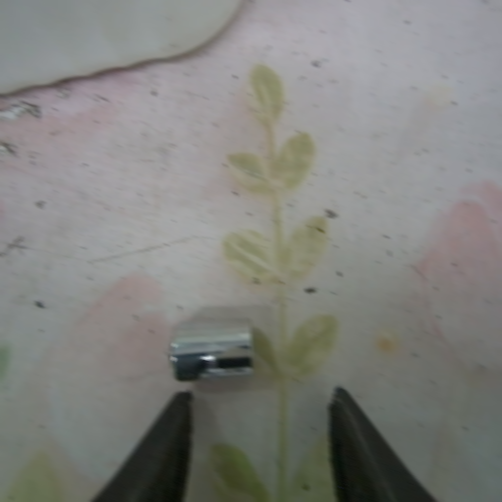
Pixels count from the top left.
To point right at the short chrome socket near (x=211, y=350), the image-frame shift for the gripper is up.
